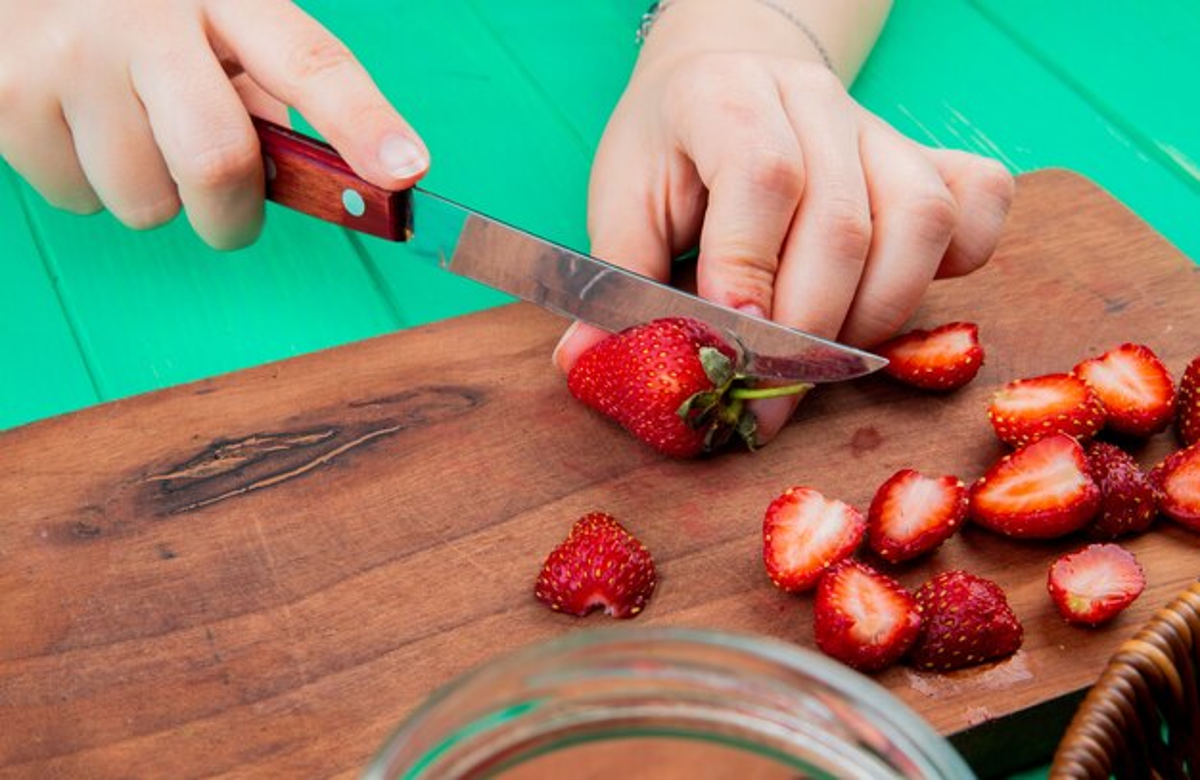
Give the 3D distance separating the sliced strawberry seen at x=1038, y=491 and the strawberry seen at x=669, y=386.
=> Roughly 0.09 m
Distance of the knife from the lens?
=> Roughly 0.55 m
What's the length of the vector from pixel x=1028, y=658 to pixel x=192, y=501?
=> Roughly 0.20 m
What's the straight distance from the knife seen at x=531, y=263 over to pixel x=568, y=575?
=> Roughly 0.08 m
